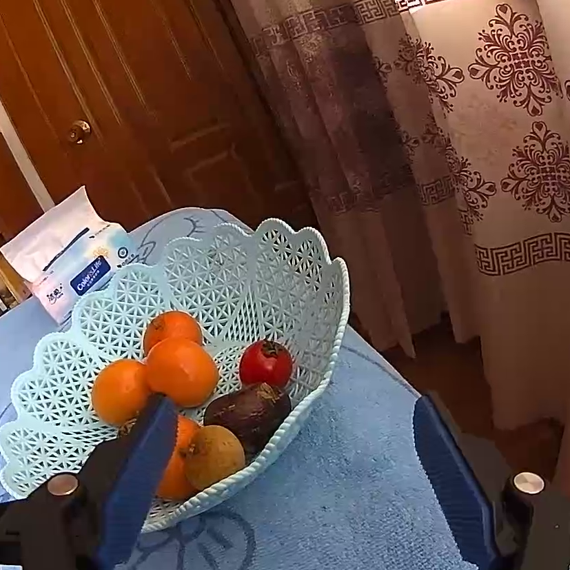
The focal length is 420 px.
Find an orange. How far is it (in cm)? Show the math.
Position in the image: (183, 370)
Edges: (149, 352), (213, 389)
Size in the image = √((213 − 149)² + (389 − 352)²) = 74 px
True size ≈ 4.1 cm
Distance = focal length × true size / size in the image = 420 × 4.1 / 74 = 23.3 cm
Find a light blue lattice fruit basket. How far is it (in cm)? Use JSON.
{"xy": [275, 283], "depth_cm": 26.5}
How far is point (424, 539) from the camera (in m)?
0.130
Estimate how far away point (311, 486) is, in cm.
17.0
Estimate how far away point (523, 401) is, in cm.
71.6
